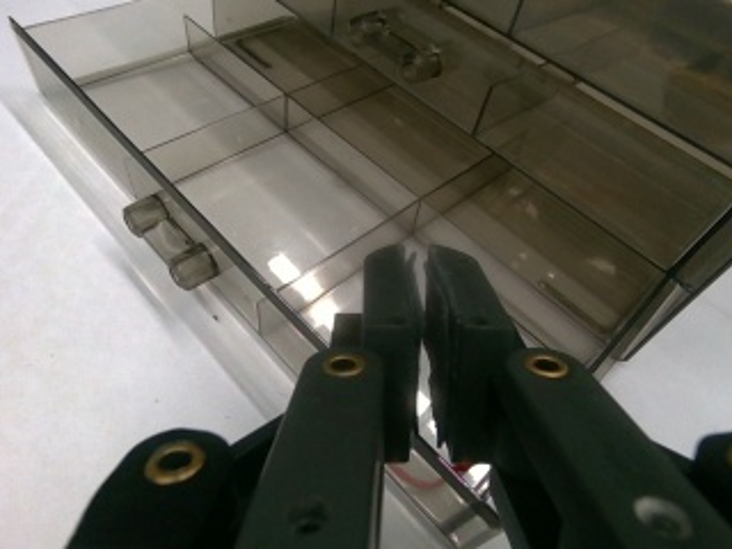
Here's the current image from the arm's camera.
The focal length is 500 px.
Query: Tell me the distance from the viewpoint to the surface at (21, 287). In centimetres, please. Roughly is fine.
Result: About 15 cm.
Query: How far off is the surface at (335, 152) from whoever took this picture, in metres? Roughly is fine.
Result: About 0.21 m.
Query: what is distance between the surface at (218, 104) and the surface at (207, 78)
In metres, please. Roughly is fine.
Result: About 0.02 m.
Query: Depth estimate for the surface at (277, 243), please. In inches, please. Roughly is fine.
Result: About 7 in.
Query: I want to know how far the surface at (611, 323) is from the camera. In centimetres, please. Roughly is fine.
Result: About 16 cm.
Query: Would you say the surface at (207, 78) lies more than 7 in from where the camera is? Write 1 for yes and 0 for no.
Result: 1
